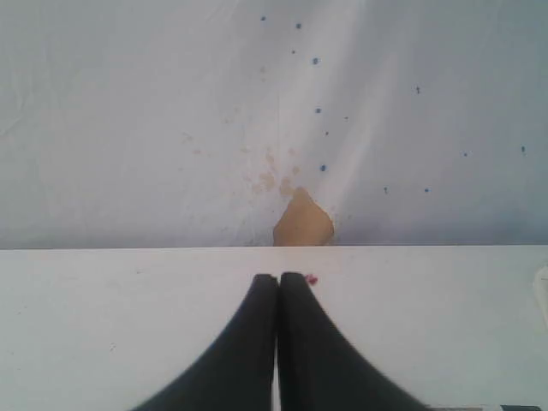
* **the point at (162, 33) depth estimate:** 69.8 centimeters
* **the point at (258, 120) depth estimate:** 74.4 centimeters
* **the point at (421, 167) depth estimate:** 76.6 centimeters
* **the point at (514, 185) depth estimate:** 77.3 centimeters
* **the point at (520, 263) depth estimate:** 68.0 centimeters
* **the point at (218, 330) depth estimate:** 53.0 centimeters
